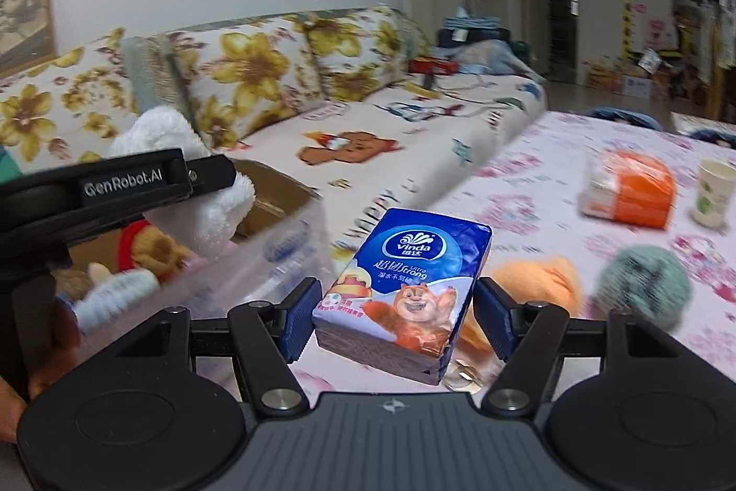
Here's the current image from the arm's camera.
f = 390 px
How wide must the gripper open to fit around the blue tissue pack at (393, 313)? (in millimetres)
37 mm wide.

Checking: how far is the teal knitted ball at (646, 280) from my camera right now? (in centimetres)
26.3 cm.

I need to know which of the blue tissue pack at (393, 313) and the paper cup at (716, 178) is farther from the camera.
That's the paper cup.

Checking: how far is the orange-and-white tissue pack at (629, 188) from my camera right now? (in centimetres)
Roughly 39.9 cm from the viewpoint.

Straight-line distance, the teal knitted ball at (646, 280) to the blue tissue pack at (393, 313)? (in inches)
approx 10.2 in

